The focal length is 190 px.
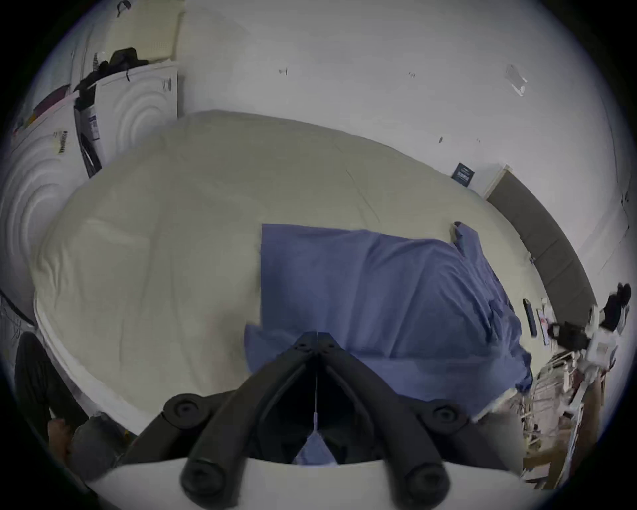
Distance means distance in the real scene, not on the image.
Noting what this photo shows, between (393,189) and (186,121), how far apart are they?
944 millimetres

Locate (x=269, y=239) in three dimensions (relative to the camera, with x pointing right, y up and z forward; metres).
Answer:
(-0.073, 0.025, 0.272)

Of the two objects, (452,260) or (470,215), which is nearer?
(452,260)

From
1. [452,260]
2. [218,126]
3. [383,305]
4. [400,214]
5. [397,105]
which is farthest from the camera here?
[397,105]

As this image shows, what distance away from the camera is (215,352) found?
6.60 inches

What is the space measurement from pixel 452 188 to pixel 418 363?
977 millimetres

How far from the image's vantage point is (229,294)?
0.212 m

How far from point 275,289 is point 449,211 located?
2.130 feet

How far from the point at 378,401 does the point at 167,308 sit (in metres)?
0.241

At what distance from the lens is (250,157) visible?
422mm

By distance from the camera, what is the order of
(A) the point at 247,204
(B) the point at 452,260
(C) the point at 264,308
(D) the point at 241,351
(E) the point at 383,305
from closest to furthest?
(D) the point at 241,351 → (C) the point at 264,308 → (E) the point at 383,305 → (A) the point at 247,204 → (B) the point at 452,260

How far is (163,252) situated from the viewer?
21.4cm

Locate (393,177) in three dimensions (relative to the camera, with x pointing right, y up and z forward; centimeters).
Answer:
(25.8, 26.9, 57.9)

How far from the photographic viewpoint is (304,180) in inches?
15.91

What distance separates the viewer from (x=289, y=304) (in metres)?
0.223

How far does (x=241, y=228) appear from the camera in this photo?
276 mm

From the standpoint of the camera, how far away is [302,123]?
80.8cm

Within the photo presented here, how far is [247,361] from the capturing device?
170 mm

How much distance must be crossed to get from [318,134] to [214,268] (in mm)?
731

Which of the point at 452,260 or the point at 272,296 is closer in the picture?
the point at 272,296

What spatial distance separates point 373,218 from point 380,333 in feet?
0.771

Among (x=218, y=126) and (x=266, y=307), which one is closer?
(x=266, y=307)

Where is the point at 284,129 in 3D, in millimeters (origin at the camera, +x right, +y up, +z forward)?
(-140, 518, 653)
